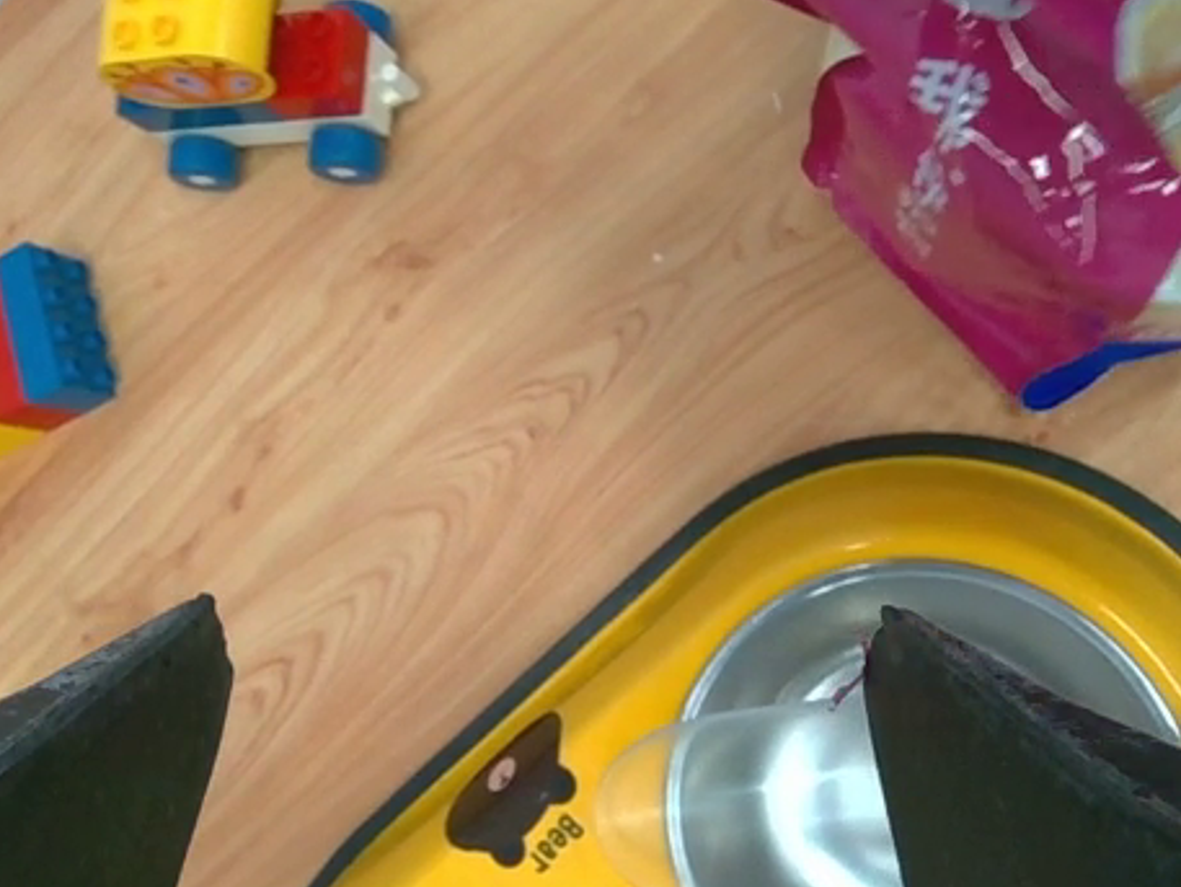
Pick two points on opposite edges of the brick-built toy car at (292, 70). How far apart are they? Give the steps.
True size ~ 10.1 cm
Endpoints: (107, 80), (399, 65)
Apparent size = sqrt((399 - 107)**2 + (80 - 65)**2) = 292 px
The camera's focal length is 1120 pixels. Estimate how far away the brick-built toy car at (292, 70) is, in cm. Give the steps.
Distance from the camera = focal length * true size / apparent size = 1120 * 10.1 / 292 = 38.7 cm
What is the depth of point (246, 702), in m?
0.429
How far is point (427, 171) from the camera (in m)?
0.419
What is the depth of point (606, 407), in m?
0.388
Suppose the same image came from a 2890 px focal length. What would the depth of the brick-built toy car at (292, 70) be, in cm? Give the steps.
Distance from the camera = focal length * true size / apparent size = 2890 * 10.1 / 292 = 100.0 cm
